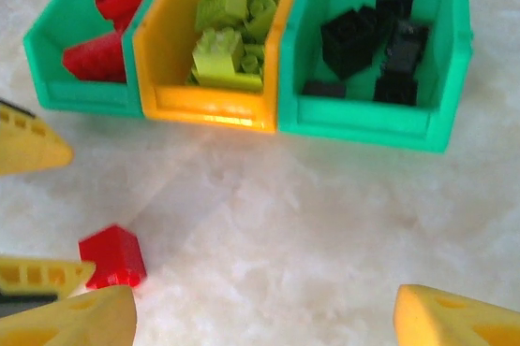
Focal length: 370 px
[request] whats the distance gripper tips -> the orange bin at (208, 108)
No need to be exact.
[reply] 23 centimetres
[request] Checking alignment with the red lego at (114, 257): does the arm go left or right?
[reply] left
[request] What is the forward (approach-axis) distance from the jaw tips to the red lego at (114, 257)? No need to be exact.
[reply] 14 centimetres
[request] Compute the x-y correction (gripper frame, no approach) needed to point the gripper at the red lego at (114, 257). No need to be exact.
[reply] left 11 centimetres / down 10 centimetres
